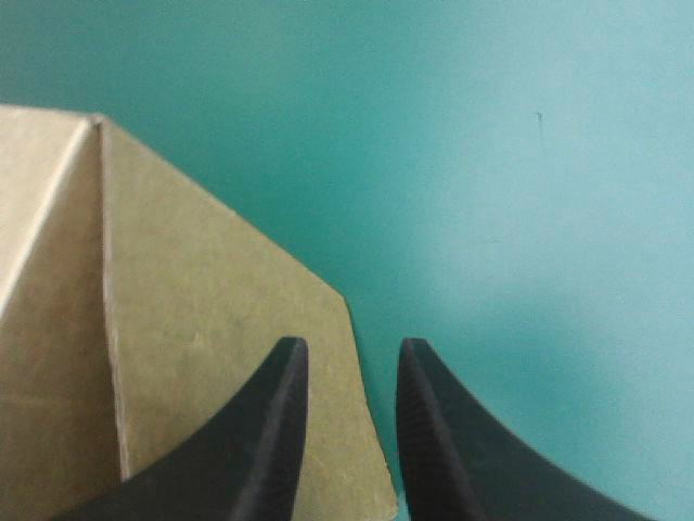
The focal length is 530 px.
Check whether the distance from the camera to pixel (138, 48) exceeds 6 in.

Yes

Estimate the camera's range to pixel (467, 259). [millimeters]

The depth is 263 mm.

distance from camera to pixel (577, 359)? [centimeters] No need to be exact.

It's about 24 cm away.

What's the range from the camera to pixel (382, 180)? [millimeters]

283 mm from the camera.

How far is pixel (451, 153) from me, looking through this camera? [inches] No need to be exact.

Looks like 11 in.

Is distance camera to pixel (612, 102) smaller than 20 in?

Yes

